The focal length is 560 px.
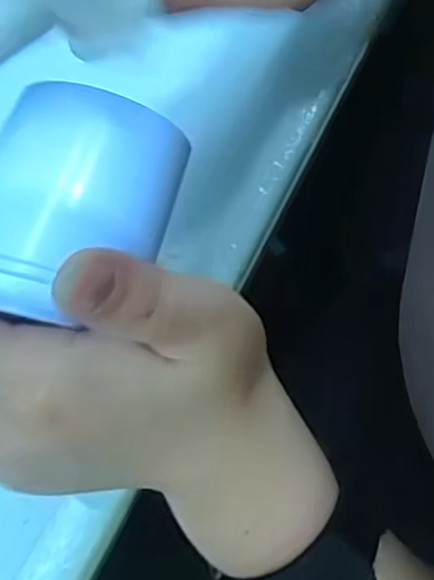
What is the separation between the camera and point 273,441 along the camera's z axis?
0.187 meters

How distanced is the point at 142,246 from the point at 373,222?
425 mm

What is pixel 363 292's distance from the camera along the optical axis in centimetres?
55.3

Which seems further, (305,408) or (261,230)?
(305,408)

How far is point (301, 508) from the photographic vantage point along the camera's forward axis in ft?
0.623

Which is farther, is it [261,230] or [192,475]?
[261,230]

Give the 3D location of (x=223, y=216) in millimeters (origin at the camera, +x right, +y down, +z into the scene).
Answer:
(5, -38, 285)

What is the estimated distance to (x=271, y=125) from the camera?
11.01 inches

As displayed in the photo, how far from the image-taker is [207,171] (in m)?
0.281

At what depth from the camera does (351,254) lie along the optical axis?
55.0cm

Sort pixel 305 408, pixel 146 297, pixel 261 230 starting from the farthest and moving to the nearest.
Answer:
pixel 305 408 → pixel 261 230 → pixel 146 297

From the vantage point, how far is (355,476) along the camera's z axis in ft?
1.739

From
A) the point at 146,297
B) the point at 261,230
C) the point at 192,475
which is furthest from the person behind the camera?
the point at 261,230

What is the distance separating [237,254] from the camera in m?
0.285

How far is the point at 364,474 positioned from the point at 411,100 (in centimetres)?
33.0

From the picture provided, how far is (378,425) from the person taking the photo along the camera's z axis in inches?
21.23

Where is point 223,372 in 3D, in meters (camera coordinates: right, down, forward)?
(0.004, 0.020, 0.166)

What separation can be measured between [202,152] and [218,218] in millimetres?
34

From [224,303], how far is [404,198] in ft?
1.337

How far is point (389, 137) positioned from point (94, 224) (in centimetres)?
41.7

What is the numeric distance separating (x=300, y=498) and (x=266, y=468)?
0.014 metres

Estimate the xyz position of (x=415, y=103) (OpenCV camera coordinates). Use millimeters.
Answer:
(181, -167, 467)
